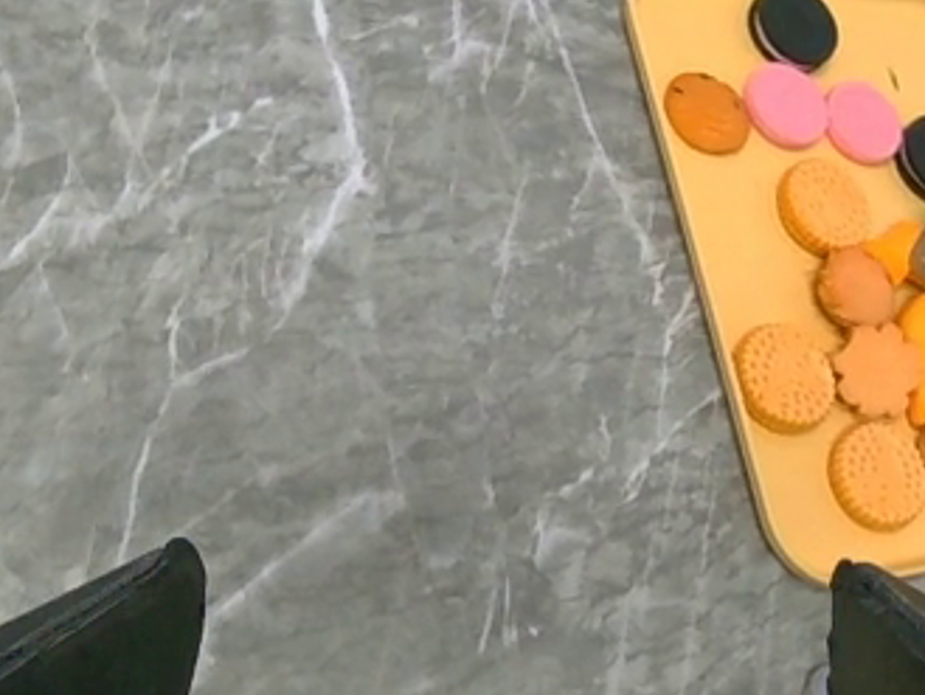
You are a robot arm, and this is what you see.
Which direction in the picture, left or right, would the orange cookie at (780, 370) travel if it were pushed directly away from the gripper? Answer: right
Would turning the camera right swing it toward or away from the orange cookie? Answer: toward
